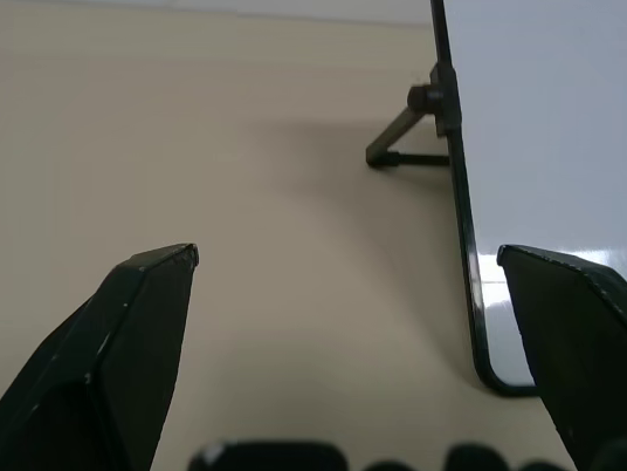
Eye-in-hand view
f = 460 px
Q: depth from camera for the spot at <603, 302>
(Unit: centimeters)
A: about 7 centimetres
Q: Roughly how far is the spot at <32, 361> from the spot at <603, 302> in the actual scene in centimeters?
A: about 8 centimetres
Q: Does the spot at <455, 151> fall at a range of less than 40 centimetres from the camera? Reply YES or NO.
A: YES
Q: Can you estimate how far the spot at <583, 353> is from the spot at <455, 151> in centimeters?
A: about 14 centimetres
Q: What is the Euclidean distance between the spot at <124, 341> and the spot at <349, 233> in centimeters?
A: about 20 centimetres
Q: What's the distance from my viewpoint to the spot at <124, 341> in centimeters?
A: about 7 centimetres
Q: is the spot at <583, 353> further away than 17 centimetres from cam
Reply YES or NO.
A: NO
Q: Which one is less deep in the scene, the spot at <107, 338> or the spot at <349, 233>?
A: the spot at <107, 338>
